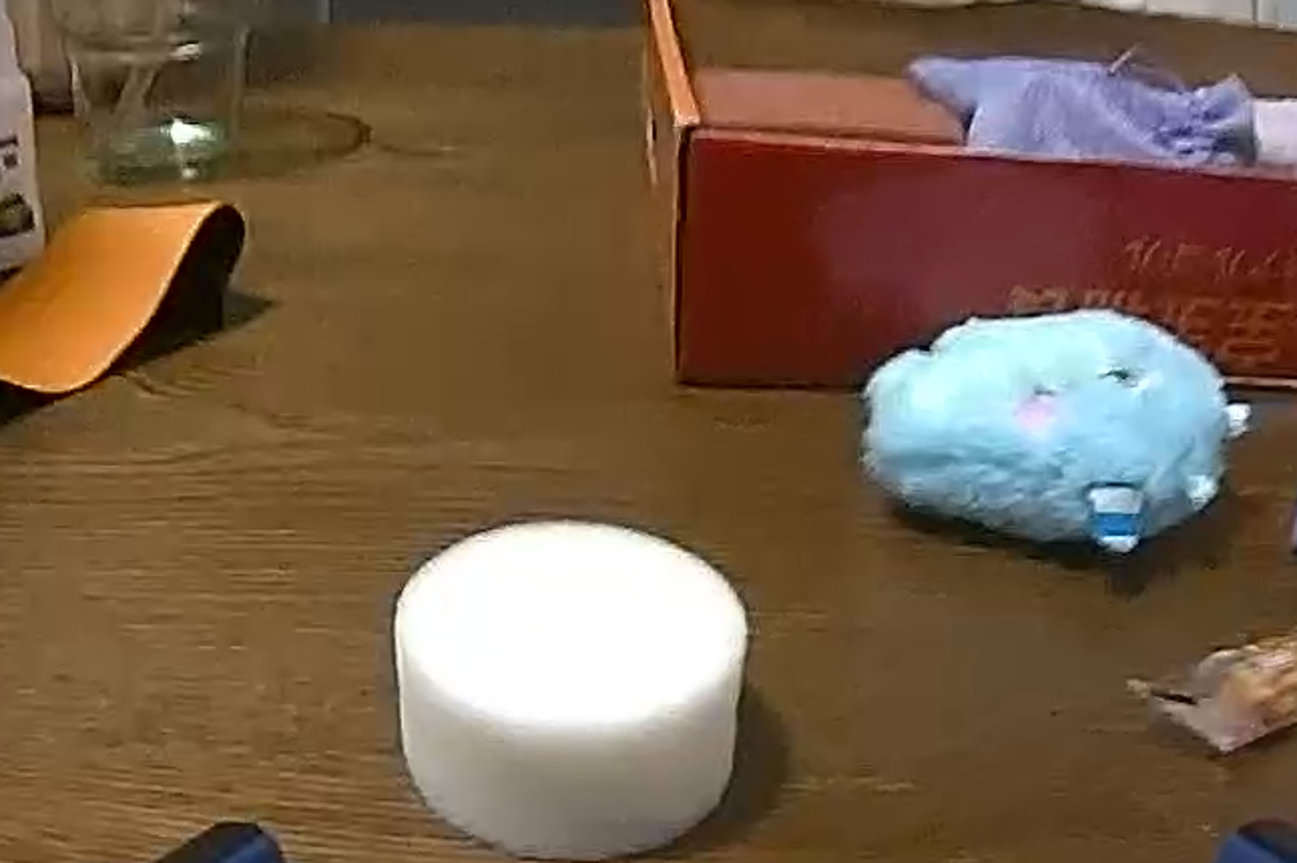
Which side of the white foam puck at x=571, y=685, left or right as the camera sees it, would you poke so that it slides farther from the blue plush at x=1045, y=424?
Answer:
Right
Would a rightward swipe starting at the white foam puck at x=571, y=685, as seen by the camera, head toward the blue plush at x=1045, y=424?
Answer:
Yes
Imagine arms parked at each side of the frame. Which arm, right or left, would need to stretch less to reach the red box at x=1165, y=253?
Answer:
Right
